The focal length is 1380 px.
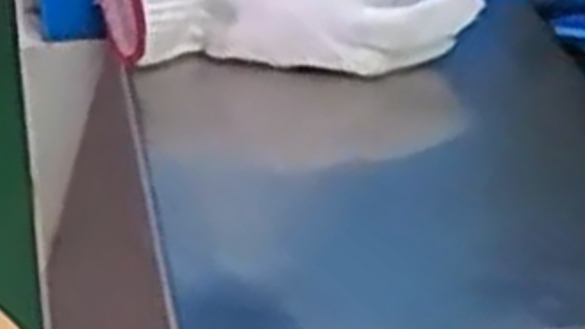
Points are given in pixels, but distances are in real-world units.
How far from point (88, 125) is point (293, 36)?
15.6cm

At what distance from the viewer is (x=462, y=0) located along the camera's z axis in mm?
701

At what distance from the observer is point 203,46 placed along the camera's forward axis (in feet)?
2.369

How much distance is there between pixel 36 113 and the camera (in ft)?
2.567

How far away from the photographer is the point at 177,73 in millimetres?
723

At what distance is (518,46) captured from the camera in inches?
29.47

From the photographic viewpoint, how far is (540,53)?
74.8 cm

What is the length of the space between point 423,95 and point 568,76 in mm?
77

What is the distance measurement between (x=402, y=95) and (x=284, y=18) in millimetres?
77

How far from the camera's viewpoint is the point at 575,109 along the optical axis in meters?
0.723

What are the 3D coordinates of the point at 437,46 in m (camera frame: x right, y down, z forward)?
(0.074, -0.061, 0.719)

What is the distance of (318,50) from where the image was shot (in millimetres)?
700

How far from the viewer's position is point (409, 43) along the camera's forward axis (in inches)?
27.83

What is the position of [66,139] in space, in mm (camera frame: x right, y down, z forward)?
(-131, -14, 792)

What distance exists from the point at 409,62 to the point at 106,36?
0.163 m

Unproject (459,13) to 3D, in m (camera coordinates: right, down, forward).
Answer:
(0.084, -0.077, 0.707)
